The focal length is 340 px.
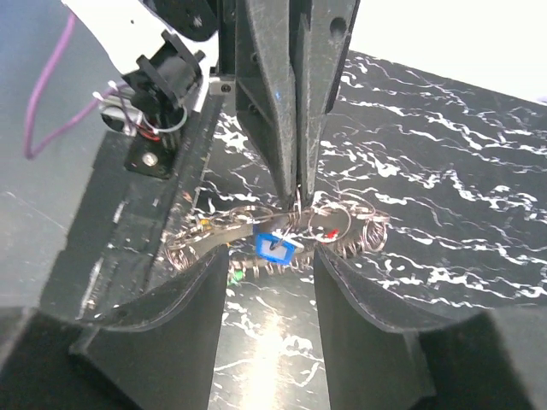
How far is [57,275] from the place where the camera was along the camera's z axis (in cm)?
43.2

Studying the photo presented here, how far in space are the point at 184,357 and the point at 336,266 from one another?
57 mm

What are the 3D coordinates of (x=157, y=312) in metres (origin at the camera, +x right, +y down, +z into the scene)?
(-0.026, 0.023, 0.075)

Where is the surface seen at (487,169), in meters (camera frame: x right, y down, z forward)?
(0.385, -0.070, 0.598)

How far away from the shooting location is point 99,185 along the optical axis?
47.9 cm

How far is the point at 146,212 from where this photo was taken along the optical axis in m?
0.481

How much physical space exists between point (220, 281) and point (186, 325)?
4.7 cm

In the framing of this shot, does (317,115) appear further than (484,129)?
No

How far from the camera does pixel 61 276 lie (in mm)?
432

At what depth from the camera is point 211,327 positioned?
0.357 feet

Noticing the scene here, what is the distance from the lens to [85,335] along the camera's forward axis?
4.2 cm

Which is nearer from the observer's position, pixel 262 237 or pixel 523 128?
pixel 262 237

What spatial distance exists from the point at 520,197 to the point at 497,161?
3.00 inches

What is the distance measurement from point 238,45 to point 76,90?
0.475 meters

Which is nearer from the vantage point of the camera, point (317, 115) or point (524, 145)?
point (317, 115)

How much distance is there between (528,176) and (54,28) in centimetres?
86.9

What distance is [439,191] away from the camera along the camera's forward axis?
56.6 cm

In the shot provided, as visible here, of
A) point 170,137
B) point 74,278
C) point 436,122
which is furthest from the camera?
point 436,122

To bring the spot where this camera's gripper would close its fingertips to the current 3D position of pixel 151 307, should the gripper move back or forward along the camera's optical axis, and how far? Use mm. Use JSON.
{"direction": "back", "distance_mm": 71}

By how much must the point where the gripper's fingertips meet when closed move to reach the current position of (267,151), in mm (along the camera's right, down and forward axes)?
(-2, -49, 24)

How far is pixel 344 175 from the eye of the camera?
54.7cm

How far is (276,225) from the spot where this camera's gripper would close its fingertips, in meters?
0.015

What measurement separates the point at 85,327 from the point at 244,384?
44.1 cm

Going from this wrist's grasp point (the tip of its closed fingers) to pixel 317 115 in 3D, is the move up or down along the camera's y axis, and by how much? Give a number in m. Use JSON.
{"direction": "up", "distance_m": 0.060}

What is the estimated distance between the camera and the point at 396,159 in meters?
0.573

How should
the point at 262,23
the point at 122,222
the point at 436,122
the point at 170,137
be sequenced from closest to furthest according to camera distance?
the point at 262,23
the point at 122,222
the point at 170,137
the point at 436,122

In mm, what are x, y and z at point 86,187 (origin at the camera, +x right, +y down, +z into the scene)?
(-267, -30, 475)
